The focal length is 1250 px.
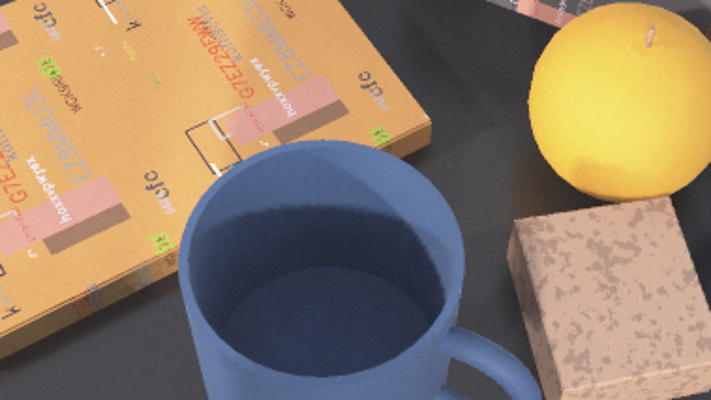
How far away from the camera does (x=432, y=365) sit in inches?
15.94

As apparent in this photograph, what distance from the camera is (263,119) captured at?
51.4cm

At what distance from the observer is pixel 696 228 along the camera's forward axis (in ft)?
1.664

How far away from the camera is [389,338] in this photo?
47.6 centimetres

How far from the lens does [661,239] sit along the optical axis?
47.0cm

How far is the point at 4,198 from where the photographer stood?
1.622 ft

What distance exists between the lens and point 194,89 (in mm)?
522

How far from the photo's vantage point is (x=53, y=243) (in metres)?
0.484

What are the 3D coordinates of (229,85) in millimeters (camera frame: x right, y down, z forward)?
(-50, -46, 523)

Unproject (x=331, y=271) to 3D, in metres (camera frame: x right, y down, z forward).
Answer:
(-0.009, 0.028, 0.491)

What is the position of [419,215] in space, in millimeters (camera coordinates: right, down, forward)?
(22, 5, 431)

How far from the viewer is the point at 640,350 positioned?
445 millimetres
